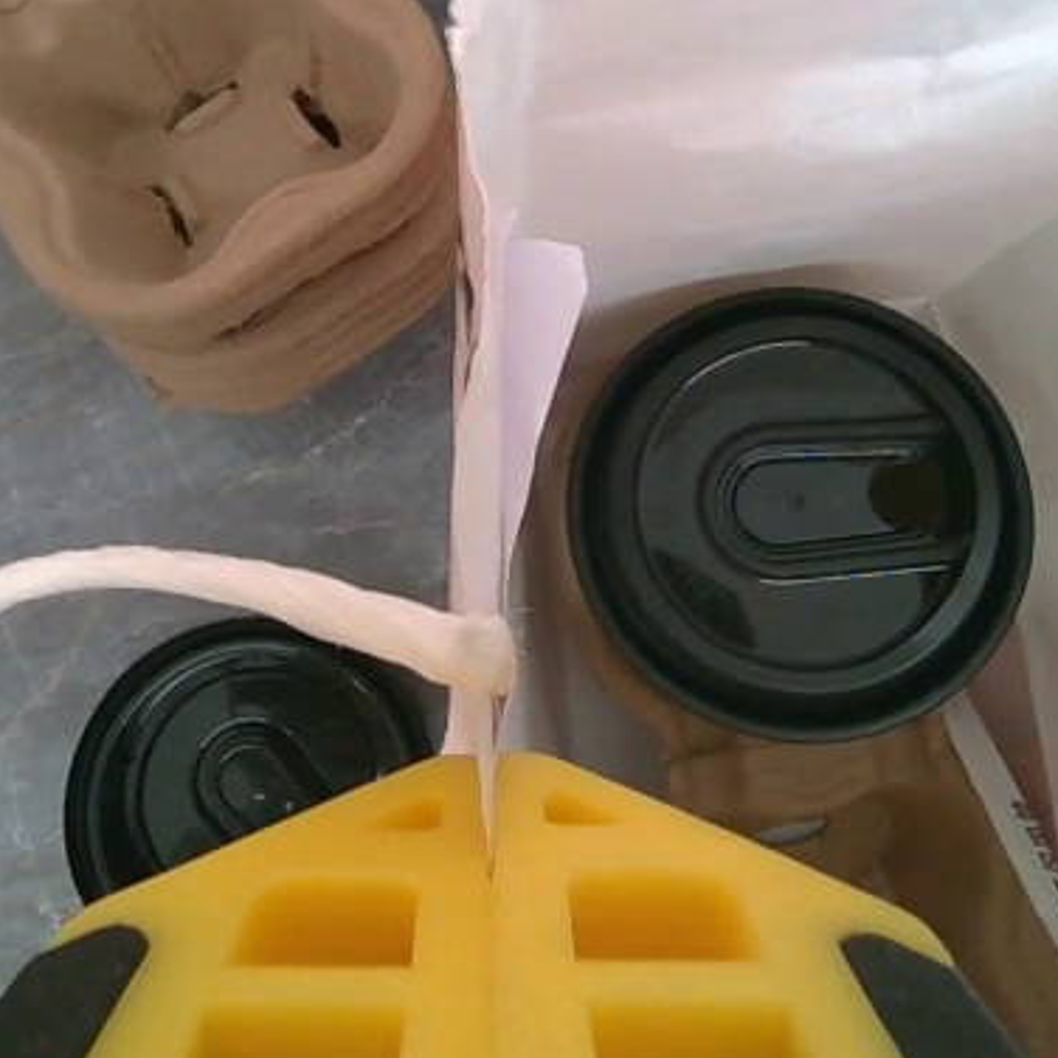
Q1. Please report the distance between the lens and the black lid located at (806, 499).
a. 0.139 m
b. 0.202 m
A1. b. 0.202 m

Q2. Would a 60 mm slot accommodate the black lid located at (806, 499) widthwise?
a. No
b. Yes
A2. a. No

